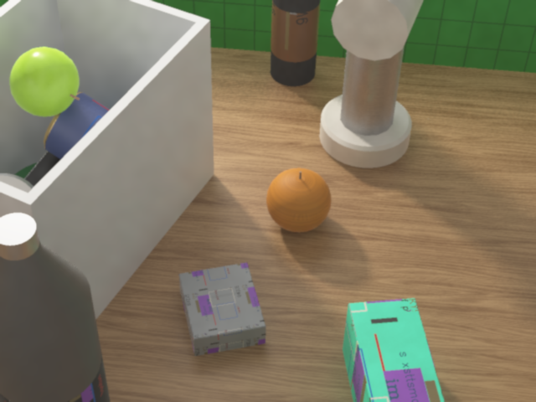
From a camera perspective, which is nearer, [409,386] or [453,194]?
[409,386]

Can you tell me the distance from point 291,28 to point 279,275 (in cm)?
33.6

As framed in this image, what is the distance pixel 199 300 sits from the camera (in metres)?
0.984

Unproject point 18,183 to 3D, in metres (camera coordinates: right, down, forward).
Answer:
(-0.253, -0.017, 0.981)

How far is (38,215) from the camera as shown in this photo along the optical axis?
0.826 meters

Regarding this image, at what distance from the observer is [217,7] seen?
1.507m

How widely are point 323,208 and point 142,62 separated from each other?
257mm

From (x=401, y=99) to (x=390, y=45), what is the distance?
0.228m

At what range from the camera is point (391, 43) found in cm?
103.4

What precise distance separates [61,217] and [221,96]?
0.436 m

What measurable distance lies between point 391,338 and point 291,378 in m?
0.118

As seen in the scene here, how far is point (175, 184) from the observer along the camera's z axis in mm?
1063

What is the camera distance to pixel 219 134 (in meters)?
1.203

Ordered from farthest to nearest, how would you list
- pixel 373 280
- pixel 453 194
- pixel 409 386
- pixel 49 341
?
pixel 453 194
pixel 373 280
pixel 409 386
pixel 49 341

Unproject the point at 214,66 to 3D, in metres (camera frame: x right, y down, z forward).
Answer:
(-0.071, -0.180, 1.298)

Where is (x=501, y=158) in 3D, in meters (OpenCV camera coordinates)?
(0.284, -0.052, 1.183)

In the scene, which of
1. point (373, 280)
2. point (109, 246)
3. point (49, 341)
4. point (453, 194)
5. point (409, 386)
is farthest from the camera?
point (453, 194)

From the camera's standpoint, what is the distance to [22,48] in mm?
1046

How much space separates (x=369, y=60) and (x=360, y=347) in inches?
13.62

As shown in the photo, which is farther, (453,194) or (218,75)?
(218,75)

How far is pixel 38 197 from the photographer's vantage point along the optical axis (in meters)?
0.816

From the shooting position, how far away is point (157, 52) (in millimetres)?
1050
